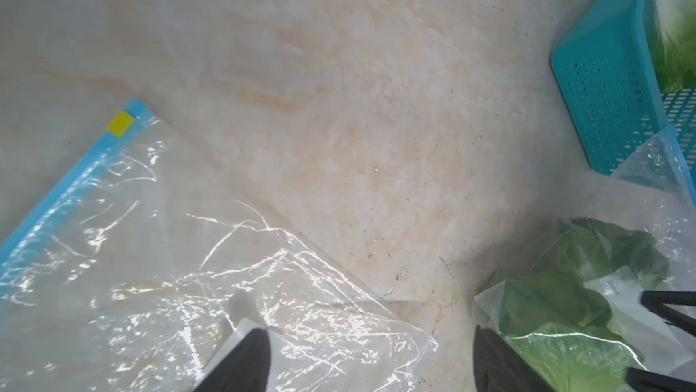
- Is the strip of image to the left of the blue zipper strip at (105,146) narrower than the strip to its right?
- Yes.
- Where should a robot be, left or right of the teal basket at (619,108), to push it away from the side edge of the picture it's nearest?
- Right.
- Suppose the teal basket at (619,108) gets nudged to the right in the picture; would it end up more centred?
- No.
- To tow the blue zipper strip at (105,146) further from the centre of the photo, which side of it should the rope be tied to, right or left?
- Left.
